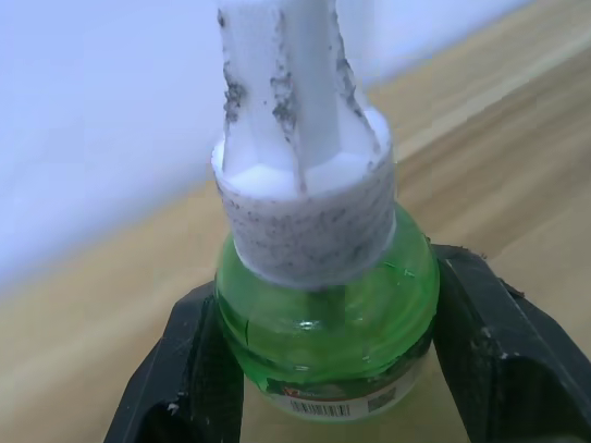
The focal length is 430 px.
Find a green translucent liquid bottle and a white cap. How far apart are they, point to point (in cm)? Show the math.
Green translucent liquid bottle: at (334, 354), depth ≈ 6.9 cm
White cap: at (304, 165), depth ≈ 5.7 cm
Offset in the image plane ≈ 2.9 cm
Depth offset = 6.9 - 5.7 = 1.2 cm
Straight-line distance = √(offset in the image plane² + depth offset²) = √(2.9² + 1.2²) = 3.1 cm
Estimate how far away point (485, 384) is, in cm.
6.5
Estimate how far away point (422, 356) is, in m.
0.078
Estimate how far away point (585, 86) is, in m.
0.186
